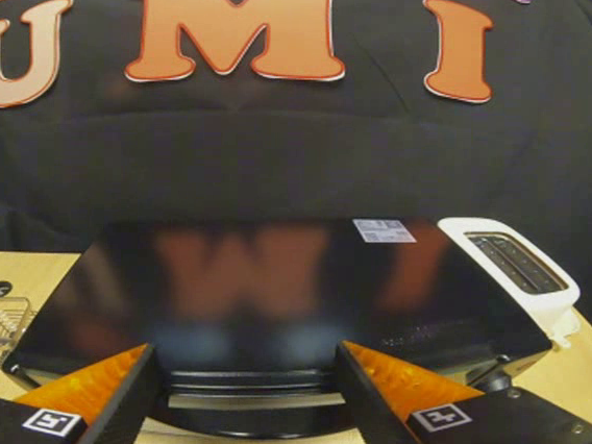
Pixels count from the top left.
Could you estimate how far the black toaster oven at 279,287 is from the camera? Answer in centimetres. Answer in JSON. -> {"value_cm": 24.1}
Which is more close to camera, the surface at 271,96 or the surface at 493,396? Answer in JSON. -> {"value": "surface at 493,396"}
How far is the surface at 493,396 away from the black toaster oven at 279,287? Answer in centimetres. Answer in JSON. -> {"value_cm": 17.8}
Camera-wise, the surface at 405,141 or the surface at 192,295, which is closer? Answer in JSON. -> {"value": "surface at 192,295"}
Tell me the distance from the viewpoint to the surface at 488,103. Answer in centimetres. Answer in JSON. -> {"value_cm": 57.0}
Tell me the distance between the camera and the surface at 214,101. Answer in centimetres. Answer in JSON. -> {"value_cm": 51.8}
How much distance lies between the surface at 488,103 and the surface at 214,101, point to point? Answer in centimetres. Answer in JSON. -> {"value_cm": 52.7}
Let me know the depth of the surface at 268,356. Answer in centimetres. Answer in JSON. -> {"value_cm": 17.6}
